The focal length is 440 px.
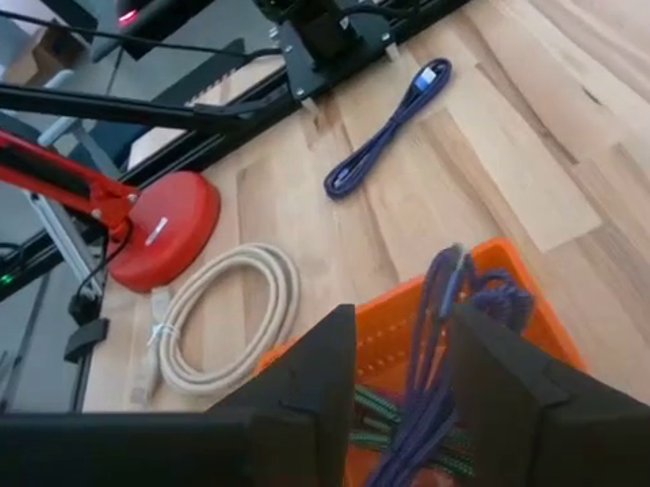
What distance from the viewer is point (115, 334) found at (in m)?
0.470

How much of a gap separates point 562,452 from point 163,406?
37.8cm

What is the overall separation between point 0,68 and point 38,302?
10.983 ft

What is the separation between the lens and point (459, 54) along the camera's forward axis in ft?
1.346

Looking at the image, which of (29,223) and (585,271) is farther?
(29,223)

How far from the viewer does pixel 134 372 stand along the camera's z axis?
422 mm

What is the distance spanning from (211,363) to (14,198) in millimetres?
3879

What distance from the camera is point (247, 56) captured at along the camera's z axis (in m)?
0.639

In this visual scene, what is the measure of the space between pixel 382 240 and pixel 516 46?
0.702ft

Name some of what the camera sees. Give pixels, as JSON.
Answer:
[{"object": "coiled purple cable", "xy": [446, 290]}]

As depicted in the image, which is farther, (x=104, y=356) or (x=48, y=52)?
(x=48, y=52)

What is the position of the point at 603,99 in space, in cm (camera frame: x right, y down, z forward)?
(20.0, -10.4, 29.9)

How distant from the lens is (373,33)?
465 millimetres

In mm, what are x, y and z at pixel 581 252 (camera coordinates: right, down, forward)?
(156, 5, 253)

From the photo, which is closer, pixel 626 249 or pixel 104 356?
pixel 626 249

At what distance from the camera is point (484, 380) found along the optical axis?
0.260 feet

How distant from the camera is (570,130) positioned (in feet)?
0.986

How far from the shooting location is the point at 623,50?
0.312m
